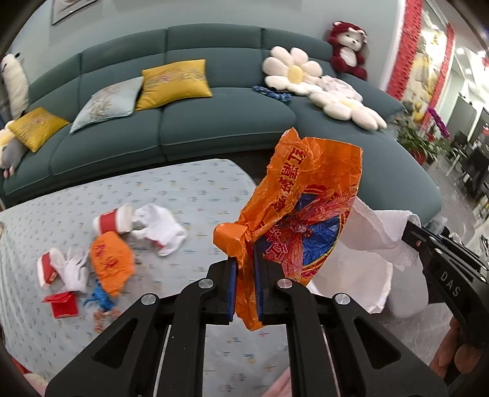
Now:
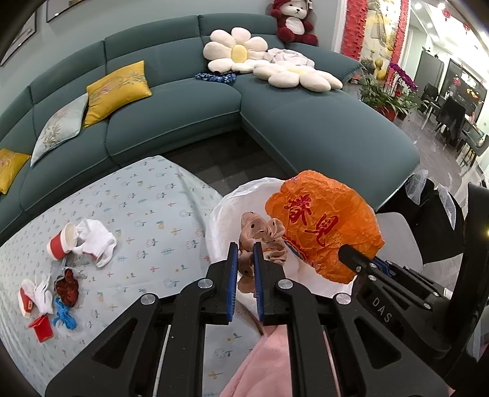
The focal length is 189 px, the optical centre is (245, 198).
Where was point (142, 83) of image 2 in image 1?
[203, 82]
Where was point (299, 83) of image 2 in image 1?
[351, 118]
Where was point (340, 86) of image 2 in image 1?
[384, 127]
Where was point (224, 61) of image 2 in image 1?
[281, 79]
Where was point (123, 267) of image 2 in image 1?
[191, 260]
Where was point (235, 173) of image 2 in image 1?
hidden
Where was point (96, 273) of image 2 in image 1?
[155, 261]
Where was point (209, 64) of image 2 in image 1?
[266, 79]
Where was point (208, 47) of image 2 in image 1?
[268, 61]
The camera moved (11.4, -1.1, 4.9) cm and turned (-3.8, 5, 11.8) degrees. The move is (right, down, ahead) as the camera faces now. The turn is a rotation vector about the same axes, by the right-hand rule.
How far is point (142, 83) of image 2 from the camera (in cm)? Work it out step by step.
Match in image 1: (203, 82)
Lens distortion: too large to triangulate
Estimated depth ≈ 76.8 cm
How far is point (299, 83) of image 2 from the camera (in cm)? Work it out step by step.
Match in image 1: (351, 118)
Lens distortion: too large to triangulate
Estimated depth ≈ 80.6 cm
